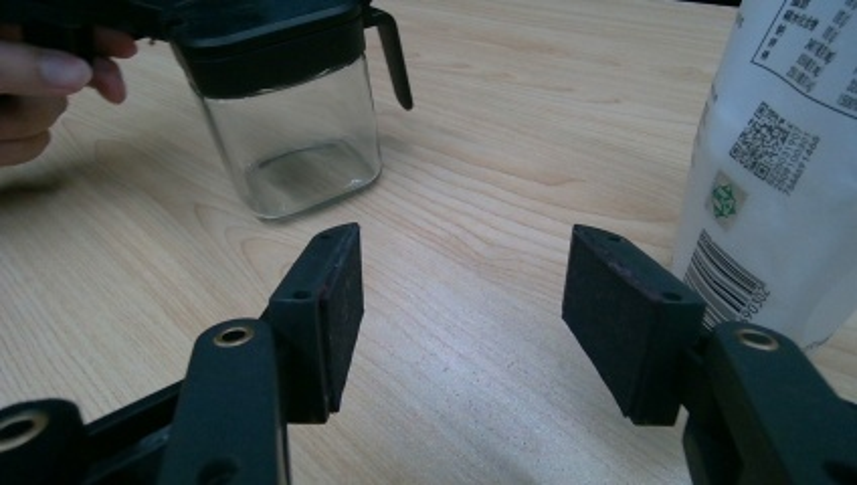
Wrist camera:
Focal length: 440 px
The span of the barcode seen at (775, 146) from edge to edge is 2 cm.
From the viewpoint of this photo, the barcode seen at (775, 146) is 10 cm away.
